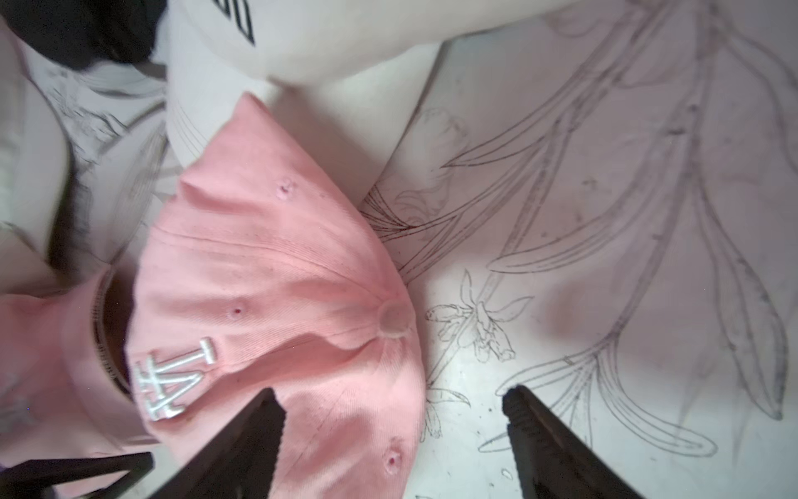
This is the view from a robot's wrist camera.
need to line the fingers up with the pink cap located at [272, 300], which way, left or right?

Left.

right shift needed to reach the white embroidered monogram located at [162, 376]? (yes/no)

No.

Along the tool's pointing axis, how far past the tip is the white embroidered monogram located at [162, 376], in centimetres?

3.3 centimetres.

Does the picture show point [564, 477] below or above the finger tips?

Below.

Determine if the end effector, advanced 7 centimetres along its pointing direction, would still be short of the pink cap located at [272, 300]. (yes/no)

No.

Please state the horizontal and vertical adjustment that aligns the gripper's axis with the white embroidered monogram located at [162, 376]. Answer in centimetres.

Left 11.4 centimetres, down 2.8 centimetres.

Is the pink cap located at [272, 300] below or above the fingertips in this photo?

Above.

